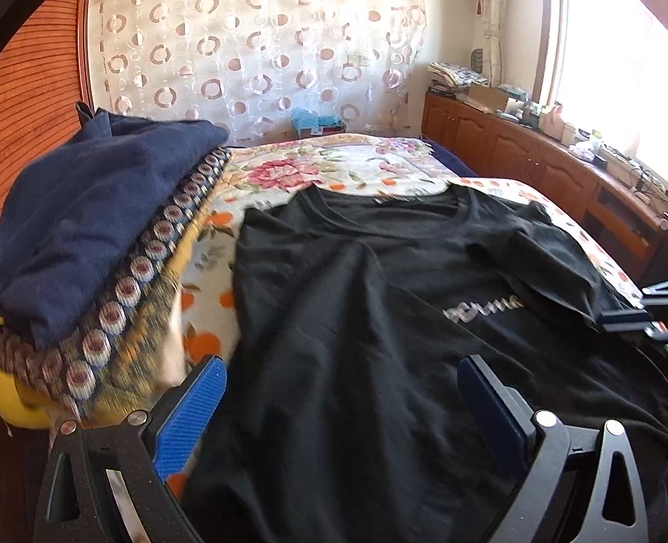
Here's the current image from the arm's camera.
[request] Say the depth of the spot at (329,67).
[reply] It's 151.0 centimetres away.
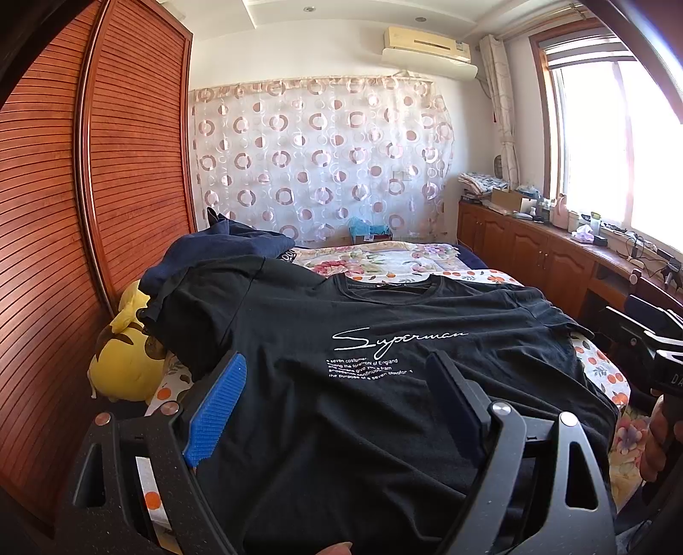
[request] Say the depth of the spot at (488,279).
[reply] It's 50.7 centimetres away.
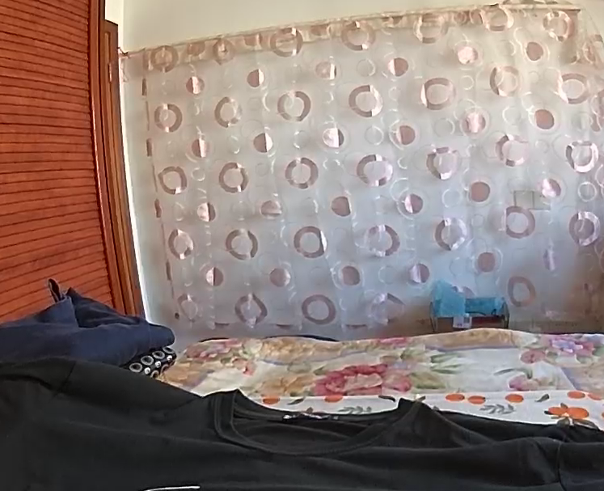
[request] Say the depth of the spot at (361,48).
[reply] It's 205.1 centimetres away.
